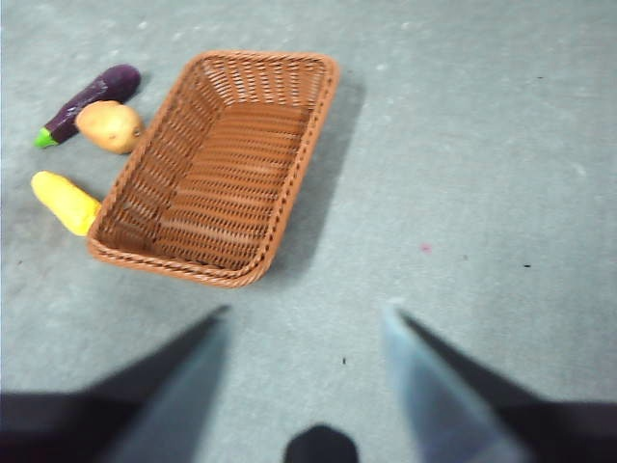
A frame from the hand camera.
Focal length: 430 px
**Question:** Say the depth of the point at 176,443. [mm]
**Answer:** Somewhere near 91 millimetres.

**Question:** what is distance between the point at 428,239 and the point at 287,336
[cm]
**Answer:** Looks like 16.2 centimetres.

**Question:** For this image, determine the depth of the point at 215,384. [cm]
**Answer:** The depth is 11.4 centimetres.

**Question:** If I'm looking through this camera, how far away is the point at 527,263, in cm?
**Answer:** I'd estimate 39.4 centimetres.

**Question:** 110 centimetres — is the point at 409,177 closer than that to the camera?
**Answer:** yes

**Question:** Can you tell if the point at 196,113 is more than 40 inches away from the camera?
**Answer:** no

